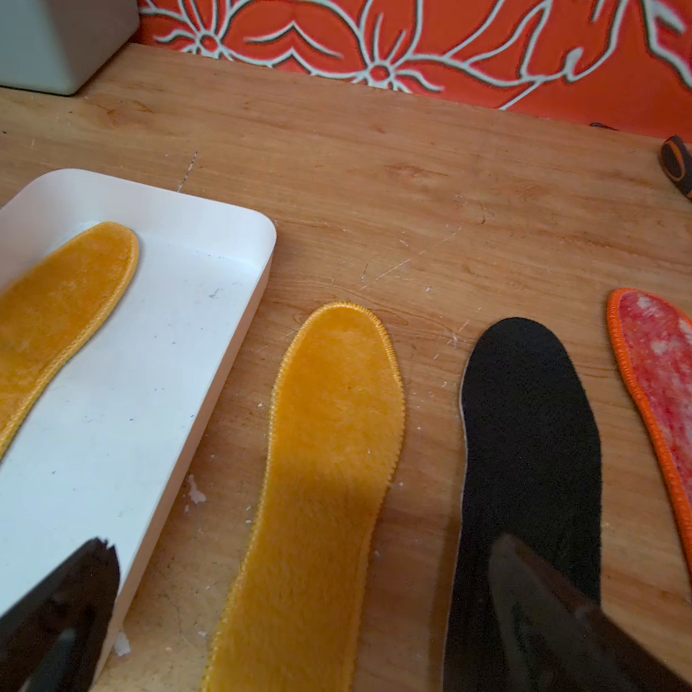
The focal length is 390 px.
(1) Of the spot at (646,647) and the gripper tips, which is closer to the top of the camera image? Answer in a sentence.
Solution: The gripper tips are nearer the top of the camera image than the spot at (646,647).
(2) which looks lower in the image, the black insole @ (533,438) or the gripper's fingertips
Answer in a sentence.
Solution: The gripper's fingertips are lower in the image.
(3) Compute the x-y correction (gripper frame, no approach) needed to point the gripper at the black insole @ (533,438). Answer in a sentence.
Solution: It's 14 centimetres right and 6 centimetres down.
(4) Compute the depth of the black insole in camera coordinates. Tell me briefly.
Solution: About 23 centimetres from the camera.
